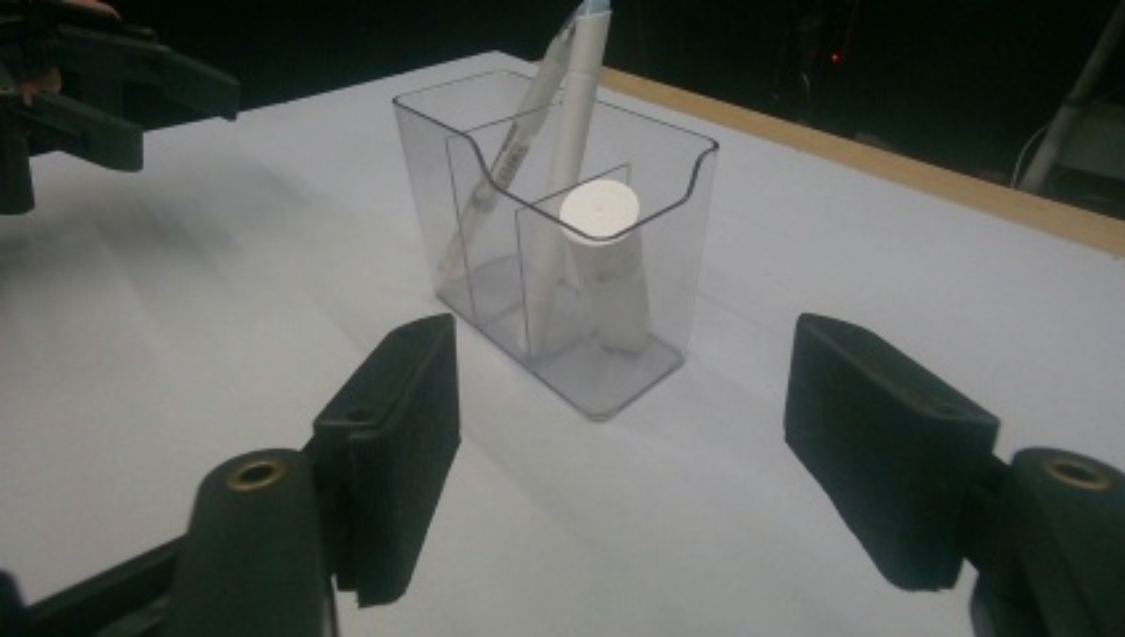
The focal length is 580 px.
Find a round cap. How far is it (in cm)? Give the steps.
Location: (598, 211)
Opposite edges: (561, 208), (638, 208)
Apparent size = 638 - 561 = 77 px
Real size ≈ 2.7 cm
Depth = focal length × real size / apparent size = 580 × 2.7 / 77 = 20.3 cm
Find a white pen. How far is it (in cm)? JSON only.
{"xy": [569, 147], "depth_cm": 23.9}
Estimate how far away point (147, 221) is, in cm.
36.9
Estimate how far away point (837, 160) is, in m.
0.470
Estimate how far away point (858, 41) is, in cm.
186.7
